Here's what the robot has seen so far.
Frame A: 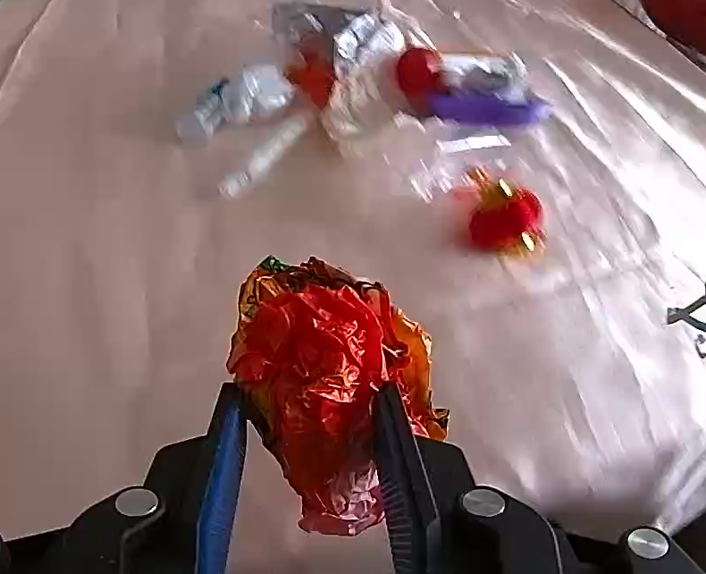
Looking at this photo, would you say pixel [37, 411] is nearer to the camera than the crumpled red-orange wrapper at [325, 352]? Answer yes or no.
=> No.
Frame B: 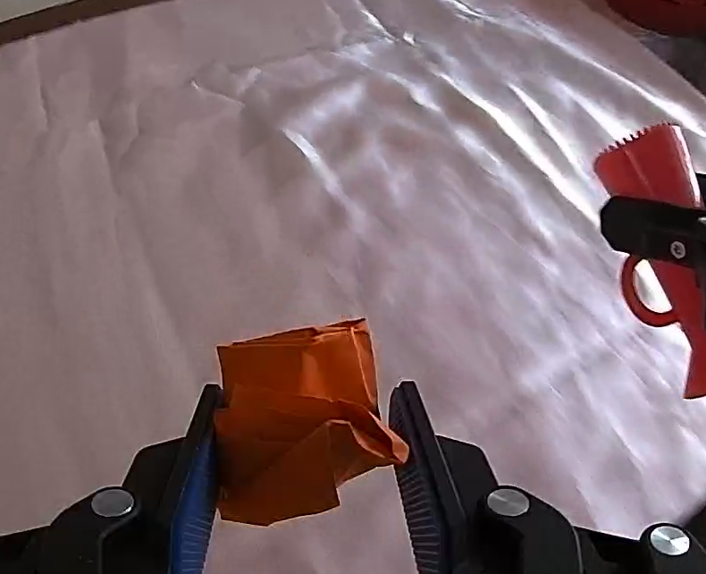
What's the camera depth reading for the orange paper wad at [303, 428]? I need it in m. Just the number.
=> 0.099
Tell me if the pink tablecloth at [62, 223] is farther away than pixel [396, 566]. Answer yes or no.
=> Yes.
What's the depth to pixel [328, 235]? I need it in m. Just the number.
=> 0.291
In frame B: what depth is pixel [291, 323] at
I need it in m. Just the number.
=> 0.259
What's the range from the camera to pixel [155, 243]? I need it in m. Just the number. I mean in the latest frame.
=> 0.278
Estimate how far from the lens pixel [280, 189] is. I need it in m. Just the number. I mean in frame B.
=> 0.307
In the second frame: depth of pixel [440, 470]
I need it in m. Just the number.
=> 0.084
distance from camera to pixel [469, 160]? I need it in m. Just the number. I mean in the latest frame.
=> 0.336
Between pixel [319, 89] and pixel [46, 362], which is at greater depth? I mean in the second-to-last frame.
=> pixel [319, 89]
